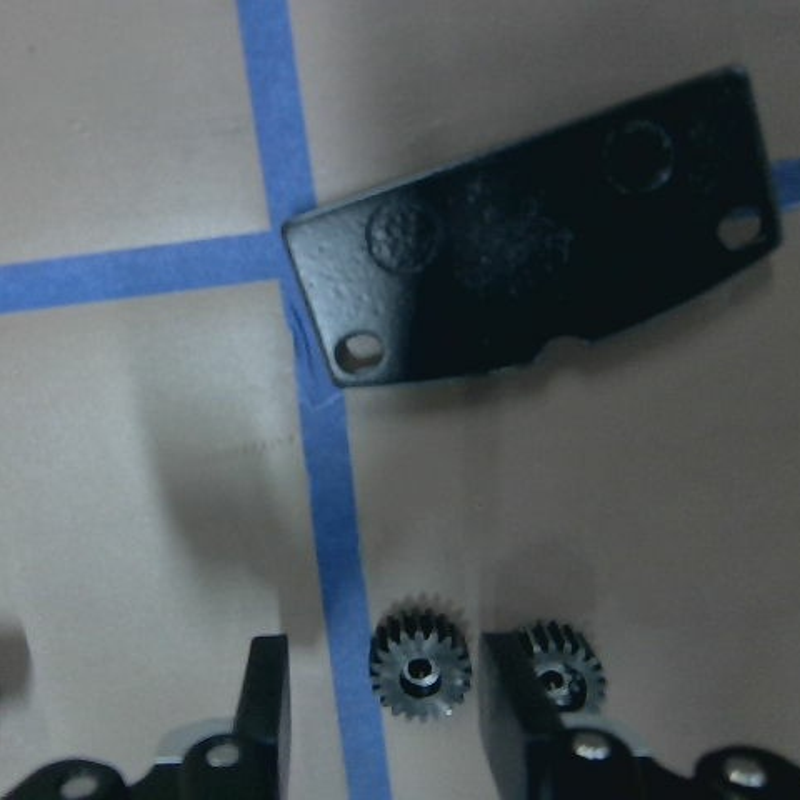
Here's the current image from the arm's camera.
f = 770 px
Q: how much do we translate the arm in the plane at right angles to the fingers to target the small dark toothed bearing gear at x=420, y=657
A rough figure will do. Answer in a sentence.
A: You'd go 1 cm to the right and 0 cm up.
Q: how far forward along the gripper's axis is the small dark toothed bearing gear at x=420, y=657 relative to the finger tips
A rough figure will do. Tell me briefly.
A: About 1 cm along the axis.
